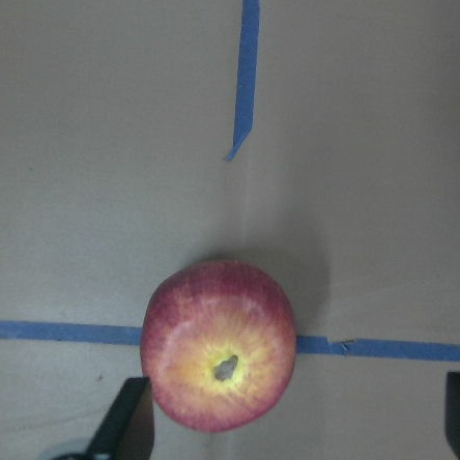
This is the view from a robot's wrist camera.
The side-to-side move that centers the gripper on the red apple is 3.0 cm left.
